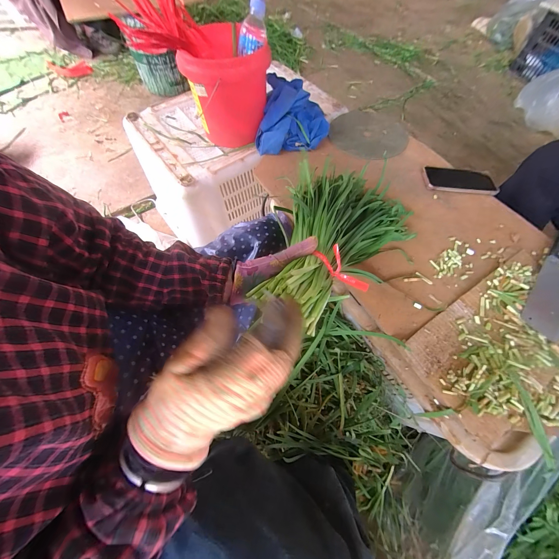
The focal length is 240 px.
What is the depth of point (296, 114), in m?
0.586
